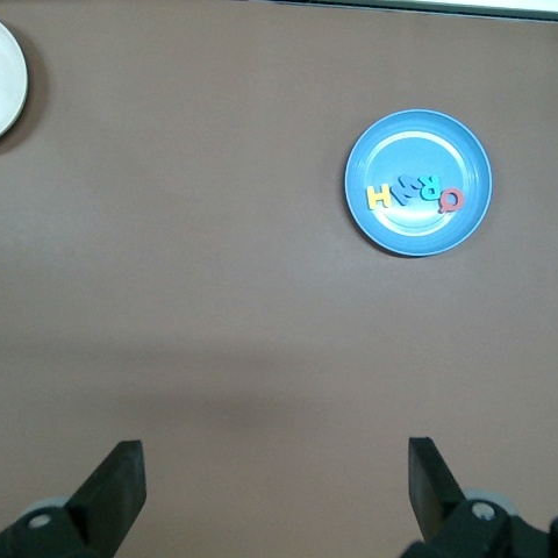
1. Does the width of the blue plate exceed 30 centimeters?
nope
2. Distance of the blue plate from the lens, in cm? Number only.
61.8
